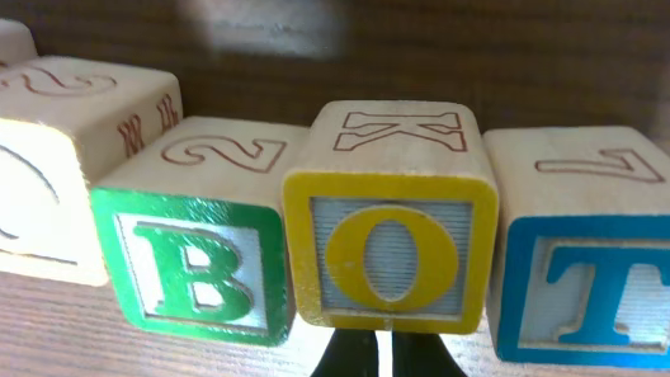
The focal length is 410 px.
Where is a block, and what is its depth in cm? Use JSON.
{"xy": [617, 241], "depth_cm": 5.6}
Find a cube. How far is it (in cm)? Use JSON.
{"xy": [66, 113], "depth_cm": 6.0}
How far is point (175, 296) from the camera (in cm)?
6.7
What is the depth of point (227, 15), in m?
0.077
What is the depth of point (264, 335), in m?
0.069
